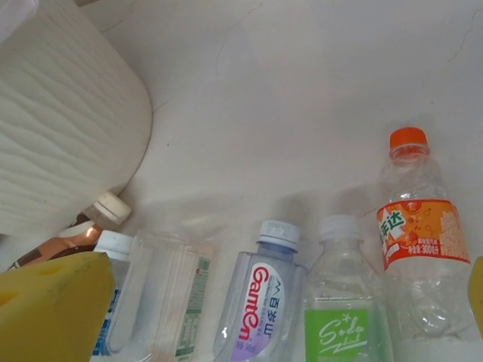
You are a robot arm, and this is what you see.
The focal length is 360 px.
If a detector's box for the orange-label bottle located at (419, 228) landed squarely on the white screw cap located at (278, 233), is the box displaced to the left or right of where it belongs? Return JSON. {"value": "left"}
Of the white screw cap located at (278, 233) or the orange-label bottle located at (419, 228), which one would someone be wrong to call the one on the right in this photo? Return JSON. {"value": "the white screw cap"}
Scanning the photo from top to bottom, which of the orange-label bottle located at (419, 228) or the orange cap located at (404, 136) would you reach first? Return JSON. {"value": "the orange cap"}
